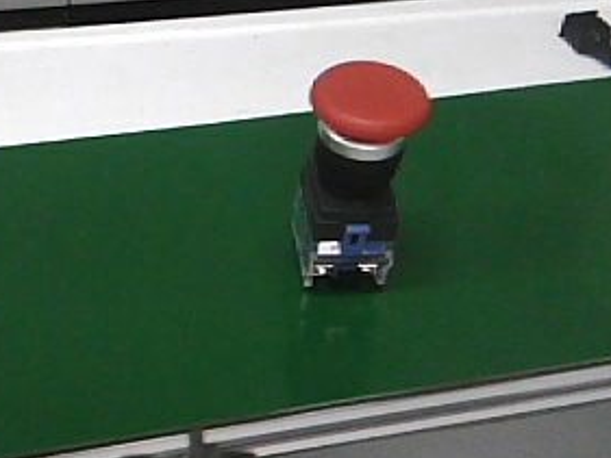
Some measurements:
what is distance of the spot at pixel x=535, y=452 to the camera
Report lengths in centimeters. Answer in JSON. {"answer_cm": 40.3}
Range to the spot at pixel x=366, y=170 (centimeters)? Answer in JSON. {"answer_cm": 34.1}
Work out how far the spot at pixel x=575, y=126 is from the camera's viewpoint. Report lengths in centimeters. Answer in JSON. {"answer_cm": 46.6}
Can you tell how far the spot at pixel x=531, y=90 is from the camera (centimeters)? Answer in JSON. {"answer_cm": 48.1}
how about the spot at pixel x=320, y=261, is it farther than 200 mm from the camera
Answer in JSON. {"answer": true}
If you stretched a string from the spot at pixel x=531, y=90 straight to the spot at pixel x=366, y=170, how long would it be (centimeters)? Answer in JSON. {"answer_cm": 16.5}
